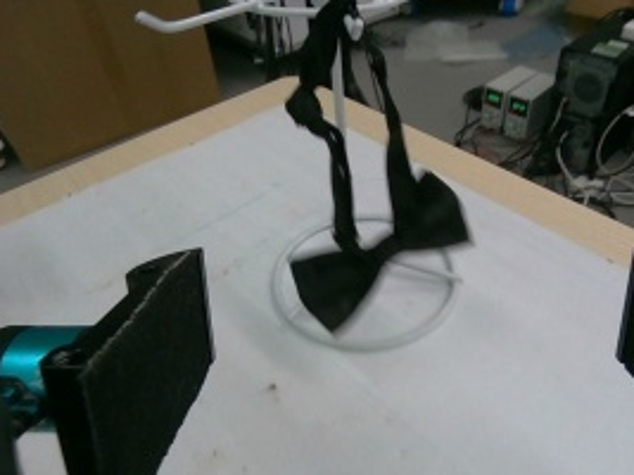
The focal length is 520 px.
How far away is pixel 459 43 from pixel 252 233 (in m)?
2.33

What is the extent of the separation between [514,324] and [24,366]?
0.32m

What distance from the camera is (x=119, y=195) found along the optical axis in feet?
1.65

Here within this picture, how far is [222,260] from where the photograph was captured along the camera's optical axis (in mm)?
417

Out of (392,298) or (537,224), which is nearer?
(392,298)

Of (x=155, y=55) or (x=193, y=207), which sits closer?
(x=193, y=207)

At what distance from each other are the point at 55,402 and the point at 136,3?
201.1cm

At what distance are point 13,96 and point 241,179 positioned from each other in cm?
156.7

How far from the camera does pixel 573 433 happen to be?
27.3 centimetres

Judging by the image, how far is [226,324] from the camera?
1.198 ft

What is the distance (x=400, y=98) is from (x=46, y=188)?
1.72 metres

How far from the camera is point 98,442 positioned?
0.214 feet

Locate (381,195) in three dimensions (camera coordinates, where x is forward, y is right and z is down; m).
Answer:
(0.460, 0.058, -0.037)

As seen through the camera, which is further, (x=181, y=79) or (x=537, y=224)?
(x=181, y=79)

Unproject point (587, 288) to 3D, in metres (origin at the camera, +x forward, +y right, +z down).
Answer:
(0.350, 0.193, 0.036)

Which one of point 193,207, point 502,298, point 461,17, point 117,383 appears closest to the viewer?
point 117,383

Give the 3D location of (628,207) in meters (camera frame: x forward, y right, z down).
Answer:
(1.408, 0.892, -0.086)

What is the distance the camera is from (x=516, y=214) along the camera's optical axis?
42.0 centimetres

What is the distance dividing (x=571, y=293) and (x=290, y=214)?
0.23 metres

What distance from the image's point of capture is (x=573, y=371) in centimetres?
30.2

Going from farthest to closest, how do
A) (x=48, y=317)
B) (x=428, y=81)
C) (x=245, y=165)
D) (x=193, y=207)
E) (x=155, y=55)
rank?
(x=428, y=81), (x=155, y=55), (x=245, y=165), (x=193, y=207), (x=48, y=317)

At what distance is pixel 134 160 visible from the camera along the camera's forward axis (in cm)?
57.5

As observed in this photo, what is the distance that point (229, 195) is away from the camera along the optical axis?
19.06 inches
